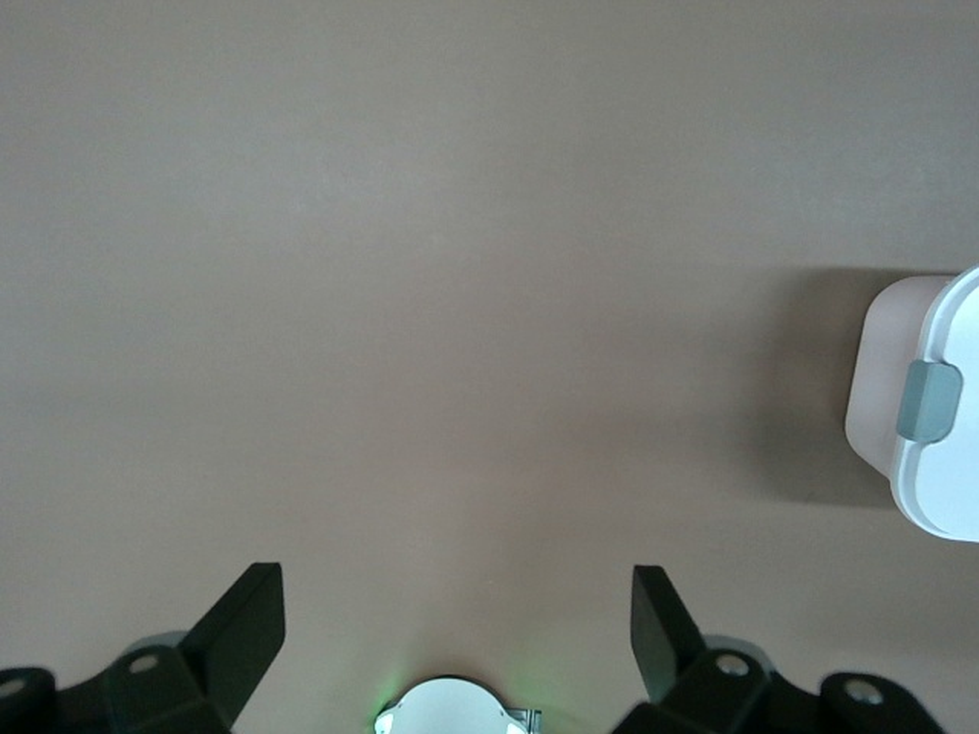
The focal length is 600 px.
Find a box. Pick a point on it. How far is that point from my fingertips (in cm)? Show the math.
Where the fingertips would meet: at (457, 597), depth ≈ 16.4 cm
Box: at (926, 405), depth ≈ 46.6 cm
Ahead = object depth - fingertip depth = 46.6 - 16.4 = 30.2 cm
Right of the fingertips ≈ 35.3 cm
Down from the fingertips ≈ -3.7 cm
Distance = √(ahead² + right² + down²) = √(30.2² + 35.3² + (-3.7)²) = 46.6 cm
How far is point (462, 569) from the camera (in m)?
0.694
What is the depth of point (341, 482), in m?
0.678
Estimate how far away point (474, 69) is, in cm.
57.8
